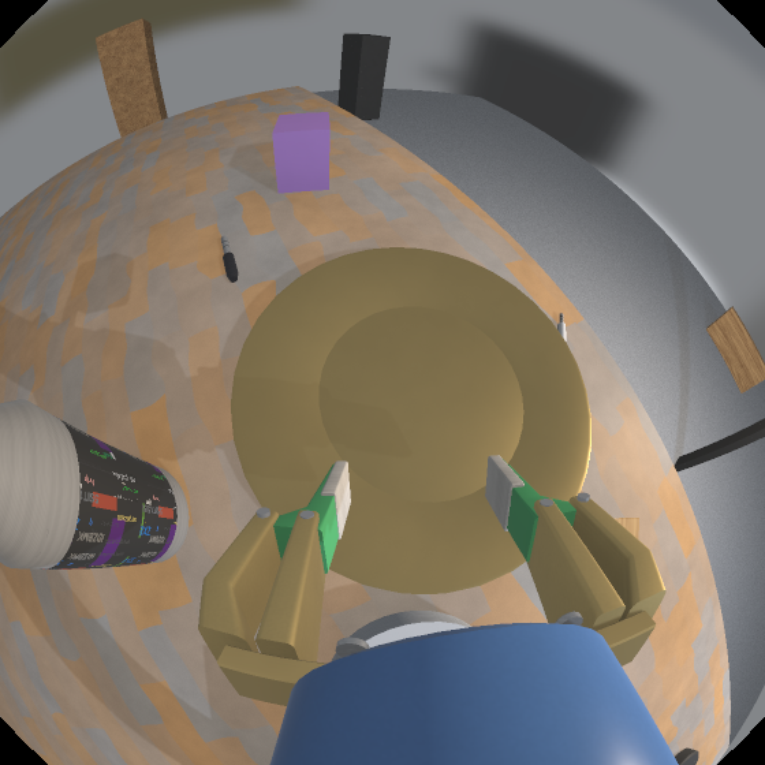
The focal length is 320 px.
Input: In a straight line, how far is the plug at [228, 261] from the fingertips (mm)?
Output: Around 217 millimeters to the plug at [228, 261].
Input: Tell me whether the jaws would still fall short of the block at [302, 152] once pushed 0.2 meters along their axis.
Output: no
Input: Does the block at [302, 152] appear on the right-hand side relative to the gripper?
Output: no
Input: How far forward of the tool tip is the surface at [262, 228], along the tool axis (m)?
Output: Approx. 0.134 meters.
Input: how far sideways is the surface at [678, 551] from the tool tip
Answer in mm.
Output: About 248 millimeters to the right.
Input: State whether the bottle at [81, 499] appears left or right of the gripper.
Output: Left.
